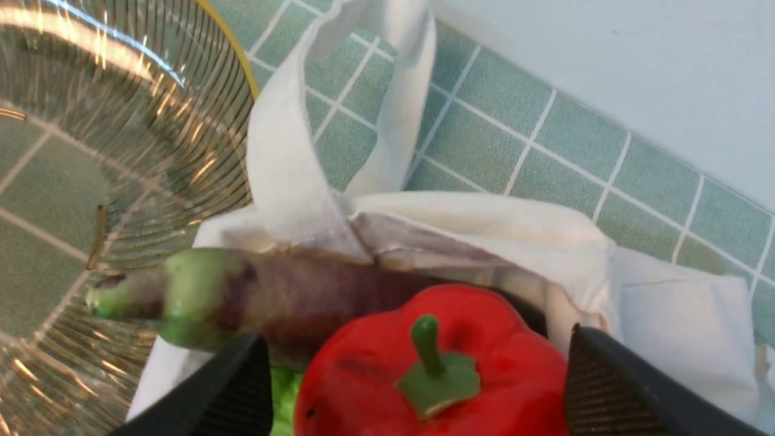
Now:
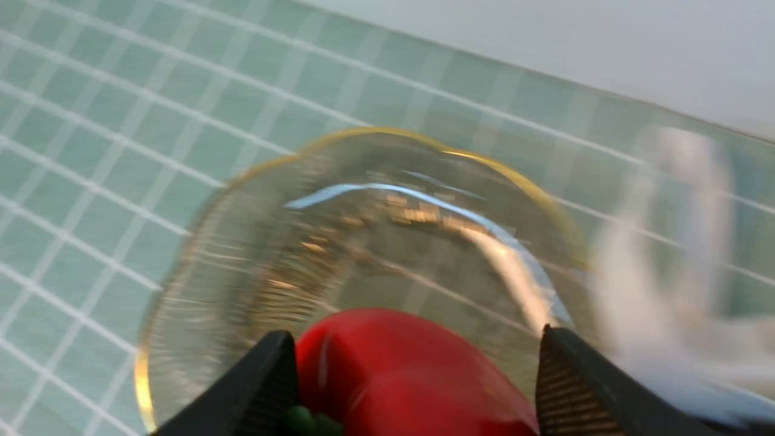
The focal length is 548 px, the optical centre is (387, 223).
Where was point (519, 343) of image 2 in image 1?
[176, 218]
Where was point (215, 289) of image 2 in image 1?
out of view
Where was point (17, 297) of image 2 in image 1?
out of view
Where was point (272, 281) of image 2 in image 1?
out of view
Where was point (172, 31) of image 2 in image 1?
out of view
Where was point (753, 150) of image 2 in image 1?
[462, 47]
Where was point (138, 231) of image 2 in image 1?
out of view
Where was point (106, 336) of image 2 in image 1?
out of view
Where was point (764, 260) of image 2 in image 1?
[457, 154]
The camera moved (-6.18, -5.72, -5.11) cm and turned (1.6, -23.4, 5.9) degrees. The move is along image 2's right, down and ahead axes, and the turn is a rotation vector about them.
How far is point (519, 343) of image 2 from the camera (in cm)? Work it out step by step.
In image 1: (176, 218)
Lens distortion: small
With the camera's turn undone = (176, 218) rotated by (-1.6, 23.4, -5.9) degrees = (410, 242)
Parallax in x = 410 - 519 = -109 px
Pixels from centre = 410 - 387 = 23 px
Depth = (focal length · move right - pixels from centre · move ahead) / parallax = (548 · (-6.18) - 23 · (-5.11)) / (-109) = (-3386.64 - (-117.53)) / (-109) = -3269.11 / (-109) = 30.0 cm
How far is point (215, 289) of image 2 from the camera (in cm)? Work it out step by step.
In image 1: out of view, so can't triangulate
Depth ≈ 34.4 cm
